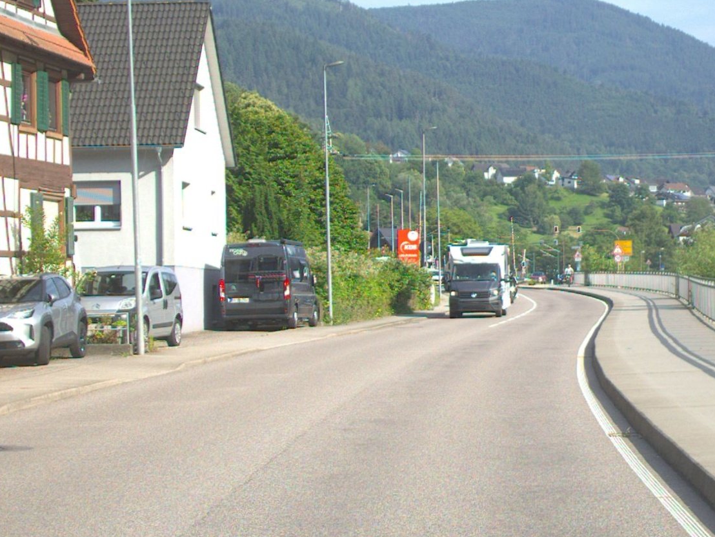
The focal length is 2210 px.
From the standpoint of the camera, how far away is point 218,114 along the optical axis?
2503 inches

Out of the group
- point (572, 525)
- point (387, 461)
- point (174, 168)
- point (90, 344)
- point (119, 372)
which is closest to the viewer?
point (572, 525)

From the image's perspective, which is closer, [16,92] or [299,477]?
[299,477]

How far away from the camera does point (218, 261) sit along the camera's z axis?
6201 centimetres

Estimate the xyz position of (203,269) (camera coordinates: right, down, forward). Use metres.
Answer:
(-4.13, 0.01, 59.64)

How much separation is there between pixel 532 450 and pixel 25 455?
453cm

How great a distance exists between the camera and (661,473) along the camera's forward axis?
17455mm

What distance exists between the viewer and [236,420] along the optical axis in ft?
80.6

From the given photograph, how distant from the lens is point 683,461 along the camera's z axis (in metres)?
18.7

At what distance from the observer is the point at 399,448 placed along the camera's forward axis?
20.2 meters

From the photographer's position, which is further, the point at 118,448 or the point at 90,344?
the point at 90,344

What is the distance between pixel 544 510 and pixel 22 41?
29.1m

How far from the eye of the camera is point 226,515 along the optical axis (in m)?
14.6

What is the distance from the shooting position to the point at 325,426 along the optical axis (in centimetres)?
2343

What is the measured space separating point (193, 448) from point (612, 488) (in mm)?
5127

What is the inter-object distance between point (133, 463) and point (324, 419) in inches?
241

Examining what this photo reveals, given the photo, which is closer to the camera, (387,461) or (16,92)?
(387,461)

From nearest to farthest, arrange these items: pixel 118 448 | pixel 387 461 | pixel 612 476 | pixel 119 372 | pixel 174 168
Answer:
pixel 612 476 → pixel 387 461 → pixel 118 448 → pixel 119 372 → pixel 174 168

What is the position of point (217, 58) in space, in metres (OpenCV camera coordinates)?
(-3.82, -5.71, 60.88)

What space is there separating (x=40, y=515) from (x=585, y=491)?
412cm

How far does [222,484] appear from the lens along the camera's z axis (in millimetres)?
16675

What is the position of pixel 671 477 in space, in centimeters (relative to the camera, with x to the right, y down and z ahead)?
(249, 164, 1740)

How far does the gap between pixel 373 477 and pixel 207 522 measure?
3.57 metres
